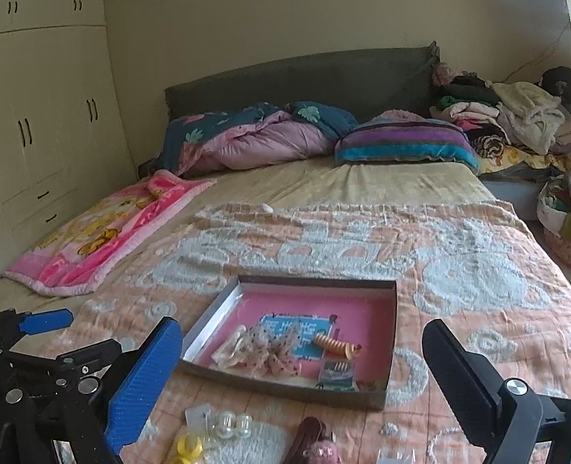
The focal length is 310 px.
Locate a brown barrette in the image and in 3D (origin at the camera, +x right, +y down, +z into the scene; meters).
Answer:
(300, 455), at (0.013, 0.252, 0.276)

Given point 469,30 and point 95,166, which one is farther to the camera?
point 95,166

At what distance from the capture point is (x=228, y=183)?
137.7 centimetres

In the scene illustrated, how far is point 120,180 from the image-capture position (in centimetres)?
276.5

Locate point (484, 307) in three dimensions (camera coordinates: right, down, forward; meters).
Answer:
(0.326, 0.124, 0.413)

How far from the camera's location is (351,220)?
0.802m

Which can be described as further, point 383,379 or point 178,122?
point 178,122

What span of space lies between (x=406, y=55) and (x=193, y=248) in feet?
6.423

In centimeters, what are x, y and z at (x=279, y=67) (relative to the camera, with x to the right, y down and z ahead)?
(-5.8, -123.9, 205.0)

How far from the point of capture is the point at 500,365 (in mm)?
308

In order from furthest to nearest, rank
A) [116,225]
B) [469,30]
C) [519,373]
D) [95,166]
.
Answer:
[95,166] > [469,30] > [116,225] > [519,373]

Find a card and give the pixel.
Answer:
(197,417)

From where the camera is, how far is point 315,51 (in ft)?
6.735

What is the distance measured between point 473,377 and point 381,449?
0.926 feet

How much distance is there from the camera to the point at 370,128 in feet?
4.216

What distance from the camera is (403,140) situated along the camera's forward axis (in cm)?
118.6

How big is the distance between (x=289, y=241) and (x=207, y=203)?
535 mm

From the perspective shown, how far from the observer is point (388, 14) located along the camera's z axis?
1.746 meters

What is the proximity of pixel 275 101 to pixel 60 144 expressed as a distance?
186.6 cm
